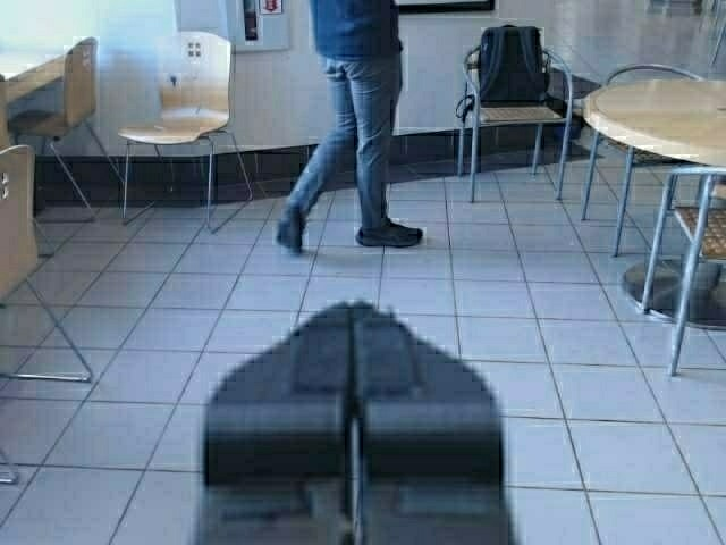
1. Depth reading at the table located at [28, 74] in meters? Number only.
2.82
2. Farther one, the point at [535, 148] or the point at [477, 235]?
point at [535, 148]
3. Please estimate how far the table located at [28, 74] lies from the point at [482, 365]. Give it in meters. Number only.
1.99
